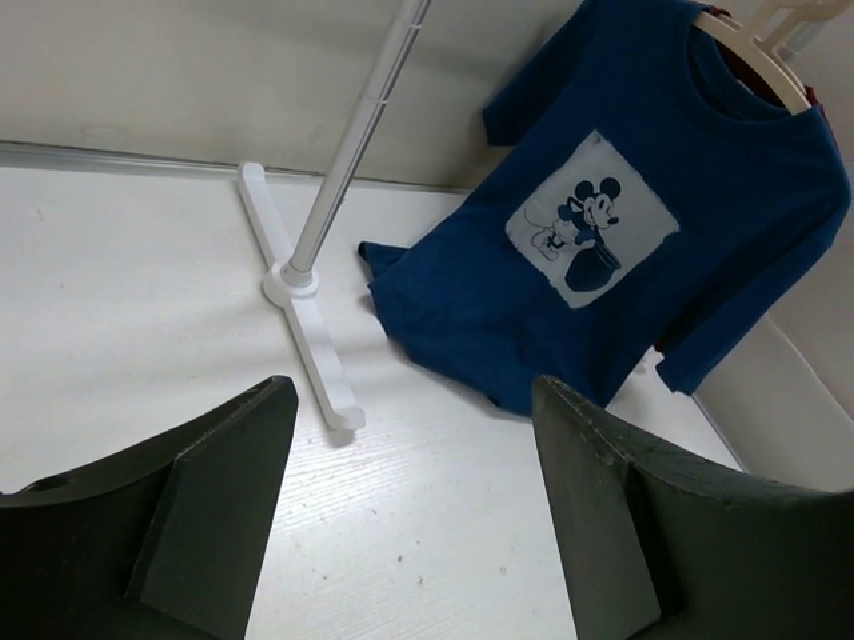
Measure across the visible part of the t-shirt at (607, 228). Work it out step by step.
True size ≈ 44.2 cm
Edges: (463, 383), (743, 85)
Size in the image = √((743 − 463)² + (383 − 85)²) = 409 px
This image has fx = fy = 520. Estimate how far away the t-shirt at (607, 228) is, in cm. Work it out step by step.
Depth = focal length × true size ÷ size in the image = 520 × 44.2 ÷ 409 = 56.2 cm
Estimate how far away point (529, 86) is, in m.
0.756
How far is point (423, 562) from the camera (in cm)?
47.6
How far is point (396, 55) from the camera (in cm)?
38.9
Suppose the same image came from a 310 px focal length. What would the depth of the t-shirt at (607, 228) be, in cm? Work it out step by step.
Depth = focal length × true size ÷ size in the image = 310 × 44.2 ÷ 409 = 33.5 cm
